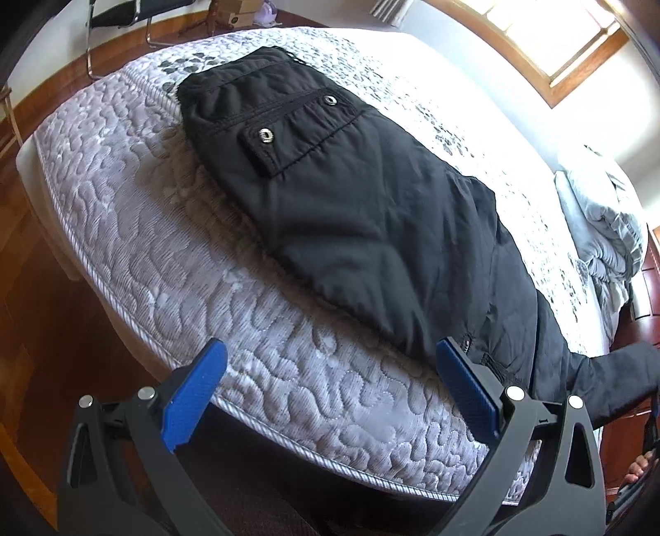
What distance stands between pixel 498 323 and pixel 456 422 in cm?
11.0

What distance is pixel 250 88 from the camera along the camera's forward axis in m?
0.156

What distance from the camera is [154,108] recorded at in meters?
0.182

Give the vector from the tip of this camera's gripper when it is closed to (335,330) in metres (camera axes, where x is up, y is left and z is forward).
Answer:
(-0.009, -0.005, 0.060)

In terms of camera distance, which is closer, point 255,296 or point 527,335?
point 255,296

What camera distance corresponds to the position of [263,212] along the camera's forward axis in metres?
0.153

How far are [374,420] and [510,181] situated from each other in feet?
2.404

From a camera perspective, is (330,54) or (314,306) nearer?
(314,306)

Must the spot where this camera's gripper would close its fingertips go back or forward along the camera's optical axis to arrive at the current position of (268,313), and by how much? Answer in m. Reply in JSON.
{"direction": "forward", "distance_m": 0.044}

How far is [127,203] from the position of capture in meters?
0.150

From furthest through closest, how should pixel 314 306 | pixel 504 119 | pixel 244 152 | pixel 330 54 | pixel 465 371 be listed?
pixel 504 119 > pixel 330 54 > pixel 314 306 > pixel 244 152 > pixel 465 371

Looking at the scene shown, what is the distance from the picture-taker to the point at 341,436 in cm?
16.5

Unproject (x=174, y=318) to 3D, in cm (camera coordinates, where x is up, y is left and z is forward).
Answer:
(-3.2, 10.7, 15.0)

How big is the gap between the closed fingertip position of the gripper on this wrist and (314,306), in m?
0.063

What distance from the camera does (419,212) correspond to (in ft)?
0.728

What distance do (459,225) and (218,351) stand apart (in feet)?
0.787

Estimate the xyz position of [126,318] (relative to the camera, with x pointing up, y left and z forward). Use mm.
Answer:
(-34, 148, 139)

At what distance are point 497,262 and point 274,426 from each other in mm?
273

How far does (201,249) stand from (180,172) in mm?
79

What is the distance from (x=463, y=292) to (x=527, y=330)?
13.5 centimetres

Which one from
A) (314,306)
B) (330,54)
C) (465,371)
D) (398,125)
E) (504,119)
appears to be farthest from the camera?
(504,119)

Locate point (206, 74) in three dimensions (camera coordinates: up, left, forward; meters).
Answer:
(0.162, 0.100, 0.140)

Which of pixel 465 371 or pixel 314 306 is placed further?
pixel 314 306

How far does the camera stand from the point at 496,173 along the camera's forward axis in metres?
0.525

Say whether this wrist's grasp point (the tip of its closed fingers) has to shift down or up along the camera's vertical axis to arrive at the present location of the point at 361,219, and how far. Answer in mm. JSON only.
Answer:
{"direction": "up", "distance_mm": 76}

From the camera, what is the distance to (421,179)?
23.2 cm

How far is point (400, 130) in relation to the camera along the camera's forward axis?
23.9cm
